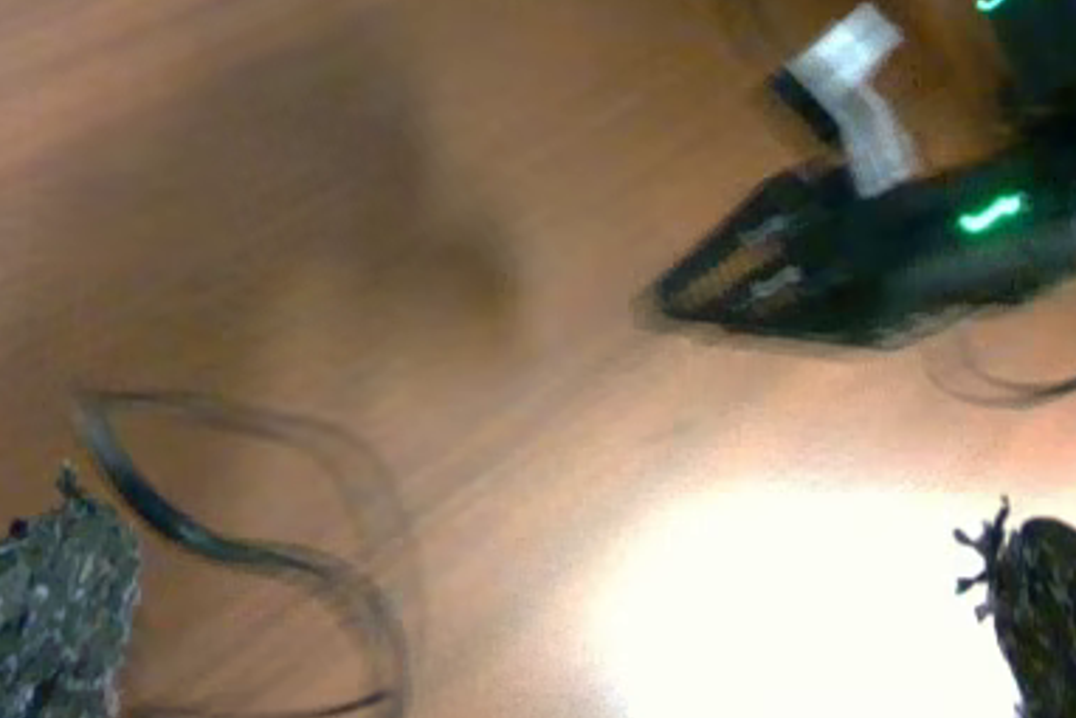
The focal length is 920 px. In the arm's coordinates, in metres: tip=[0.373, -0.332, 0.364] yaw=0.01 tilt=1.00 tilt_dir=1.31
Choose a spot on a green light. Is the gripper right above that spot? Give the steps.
Green light: pixel (973, 221)
Where the gripper would land: (249, 678)
Error right in the image ≈ 0.204 m
Error up in the image ≈ 0.146 m
Image right, in the arm's axes = (cos(yaw), sin(yaw)) = (cos(0.01), sin(0.01)) = (1.000, 0.010)
Image up, in the arm's axes = (-sin(yaw), cos(yaw)) = (-0.010, 1.000)
Move = error right × image right + error up × image up = 0.204 × (1.000, 0.010) + 0.146 × (-0.010, 1.000) = (0.203, 0.148) m
Target = tip + move = (0.373, -0.332) + (0.203, 0.148) = (0.576, -0.184) m
Distance to move = √(0.203² + 0.148²) = 0.251 m
Lined up (within 0.02 m)? 0.251 ≥ 0.02, so no
